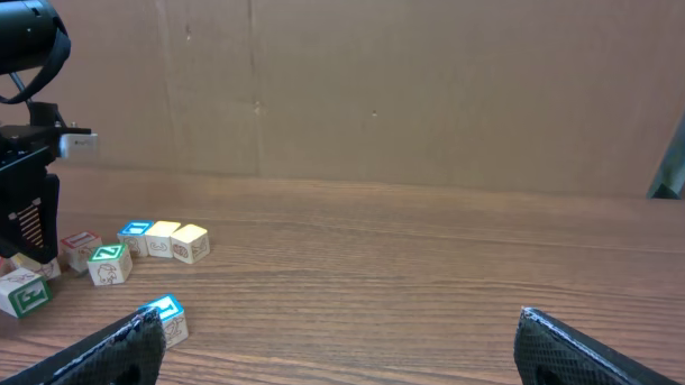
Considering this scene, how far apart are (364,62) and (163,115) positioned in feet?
1.136

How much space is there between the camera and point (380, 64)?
55.3 centimetres

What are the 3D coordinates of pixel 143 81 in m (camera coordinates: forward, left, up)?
(0.586, 0.326, 0.182)

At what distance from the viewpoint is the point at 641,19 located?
19.85 inches

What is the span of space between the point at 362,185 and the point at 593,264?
1.114ft

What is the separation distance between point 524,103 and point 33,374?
24.68 inches

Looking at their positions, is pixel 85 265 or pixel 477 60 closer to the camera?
pixel 85 265

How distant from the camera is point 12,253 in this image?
307 mm

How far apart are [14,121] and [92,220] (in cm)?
32.8

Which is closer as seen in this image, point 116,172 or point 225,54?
point 225,54

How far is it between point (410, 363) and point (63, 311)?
0.323 metres

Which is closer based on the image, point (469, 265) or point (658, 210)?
point (469, 265)

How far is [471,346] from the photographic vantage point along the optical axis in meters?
0.319

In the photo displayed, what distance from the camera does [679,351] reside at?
32.4cm

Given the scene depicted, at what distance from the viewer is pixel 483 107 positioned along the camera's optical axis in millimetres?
570

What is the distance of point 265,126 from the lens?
1.986 ft

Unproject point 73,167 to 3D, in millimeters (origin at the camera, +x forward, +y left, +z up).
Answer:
(649, 489, 45)

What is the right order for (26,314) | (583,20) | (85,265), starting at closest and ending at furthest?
(26,314) → (85,265) → (583,20)

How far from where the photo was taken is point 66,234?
453 mm

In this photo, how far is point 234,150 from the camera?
2.055ft

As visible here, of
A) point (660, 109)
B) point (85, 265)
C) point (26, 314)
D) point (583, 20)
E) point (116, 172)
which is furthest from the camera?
point (116, 172)

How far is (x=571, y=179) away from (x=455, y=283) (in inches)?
14.23

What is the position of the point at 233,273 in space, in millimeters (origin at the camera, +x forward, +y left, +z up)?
(396, 120, -88)
